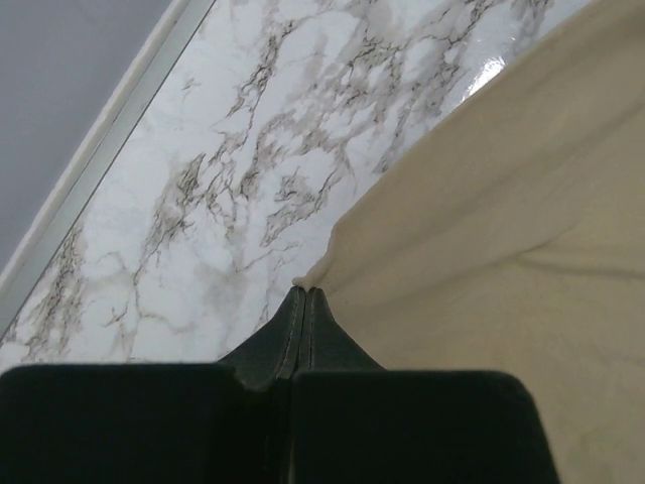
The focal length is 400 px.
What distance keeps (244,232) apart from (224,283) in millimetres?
49

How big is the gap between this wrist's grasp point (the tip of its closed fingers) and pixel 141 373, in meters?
0.117

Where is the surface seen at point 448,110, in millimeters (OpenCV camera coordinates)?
(105, -115, 332)

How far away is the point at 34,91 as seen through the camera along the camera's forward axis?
30.7 cm

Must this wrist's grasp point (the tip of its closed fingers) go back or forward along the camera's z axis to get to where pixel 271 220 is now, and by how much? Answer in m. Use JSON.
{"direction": "forward", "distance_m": 0.200}

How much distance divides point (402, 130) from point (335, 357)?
0.290 metres

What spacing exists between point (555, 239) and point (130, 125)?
15.17 inches

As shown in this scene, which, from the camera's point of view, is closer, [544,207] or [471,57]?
[544,207]

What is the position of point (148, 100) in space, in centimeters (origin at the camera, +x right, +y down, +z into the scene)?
(-16.7, -13.8, 36.9)

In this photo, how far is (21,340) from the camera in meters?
0.379

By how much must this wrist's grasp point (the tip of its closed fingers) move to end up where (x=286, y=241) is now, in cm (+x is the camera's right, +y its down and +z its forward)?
(-2.7, -2.3, 19.8)

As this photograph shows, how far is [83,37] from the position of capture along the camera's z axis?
31.6 centimetres

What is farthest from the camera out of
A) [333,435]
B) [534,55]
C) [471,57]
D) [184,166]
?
[184,166]

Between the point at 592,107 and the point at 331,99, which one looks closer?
the point at 592,107

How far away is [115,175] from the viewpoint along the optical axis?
370mm

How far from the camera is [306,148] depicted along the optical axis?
347 millimetres

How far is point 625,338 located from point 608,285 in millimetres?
43

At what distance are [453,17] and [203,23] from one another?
22.5cm

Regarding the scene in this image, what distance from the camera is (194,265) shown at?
35.8 cm

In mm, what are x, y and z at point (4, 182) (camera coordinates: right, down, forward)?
(-271, -55, 330)

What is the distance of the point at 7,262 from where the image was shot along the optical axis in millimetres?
381

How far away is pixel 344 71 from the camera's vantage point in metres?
0.345

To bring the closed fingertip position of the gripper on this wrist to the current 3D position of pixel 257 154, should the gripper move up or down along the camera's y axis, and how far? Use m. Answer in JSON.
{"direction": "up", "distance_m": 0.101}

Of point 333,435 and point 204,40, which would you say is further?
point 204,40

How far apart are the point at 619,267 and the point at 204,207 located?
1.130 feet

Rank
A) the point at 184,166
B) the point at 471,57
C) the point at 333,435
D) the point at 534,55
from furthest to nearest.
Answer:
the point at 184,166 > the point at 471,57 > the point at 534,55 > the point at 333,435

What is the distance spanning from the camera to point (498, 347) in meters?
0.308
